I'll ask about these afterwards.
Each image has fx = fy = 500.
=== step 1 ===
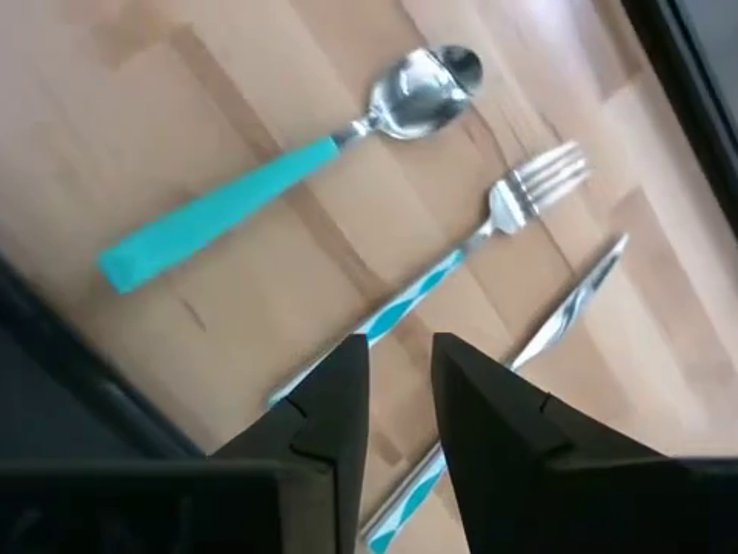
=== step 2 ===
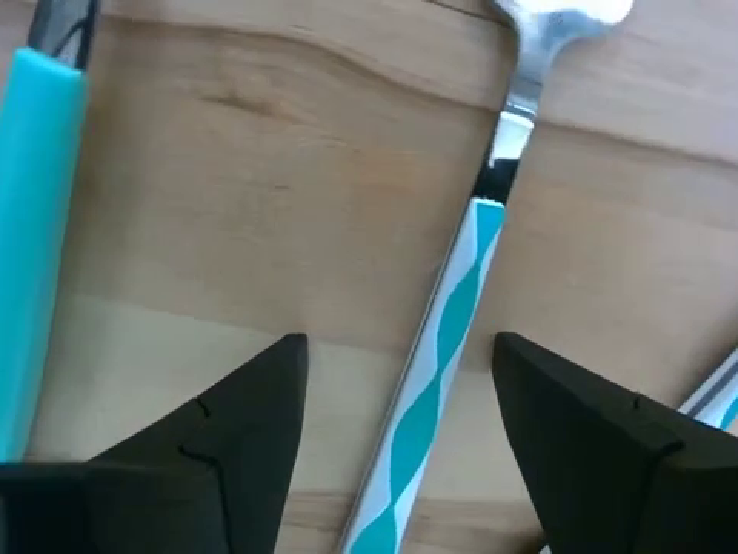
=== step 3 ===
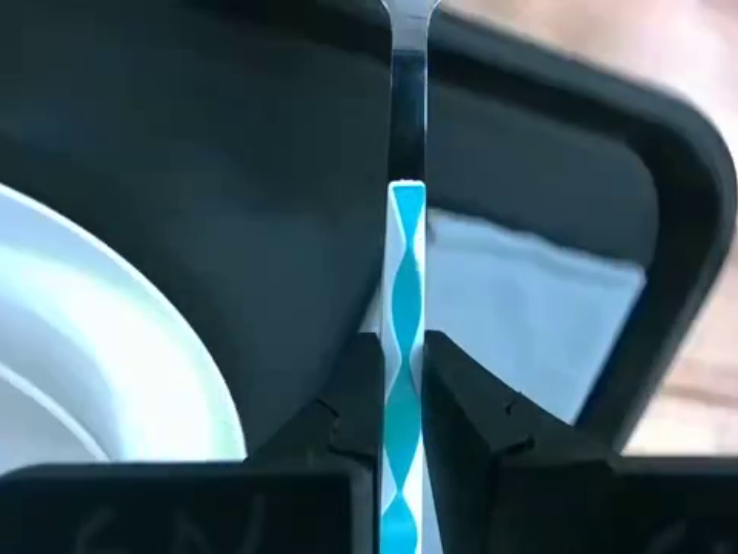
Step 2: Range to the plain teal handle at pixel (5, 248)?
It's roughly 7.9cm from the lens.
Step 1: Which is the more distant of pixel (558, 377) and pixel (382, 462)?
Probably pixel (558, 377).
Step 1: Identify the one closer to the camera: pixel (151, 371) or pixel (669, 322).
It looks like pixel (151, 371) is nearer.
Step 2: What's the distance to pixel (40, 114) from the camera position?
I'd say 7.5cm.
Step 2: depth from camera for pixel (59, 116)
Somewhere near 7.6cm.
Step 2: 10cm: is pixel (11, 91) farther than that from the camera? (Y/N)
N
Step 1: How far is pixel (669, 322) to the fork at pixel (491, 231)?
15.0cm
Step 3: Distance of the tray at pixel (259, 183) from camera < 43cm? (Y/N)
Y
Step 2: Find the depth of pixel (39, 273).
The camera is 8.3cm from pixel (39, 273).
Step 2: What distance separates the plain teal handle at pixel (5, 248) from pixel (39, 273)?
Around 0.6cm, point to point.
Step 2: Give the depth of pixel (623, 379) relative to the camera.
Looks like 10.8cm.
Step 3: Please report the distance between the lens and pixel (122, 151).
It's 17.8cm away.
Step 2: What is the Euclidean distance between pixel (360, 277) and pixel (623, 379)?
Estimated: 6.2cm.
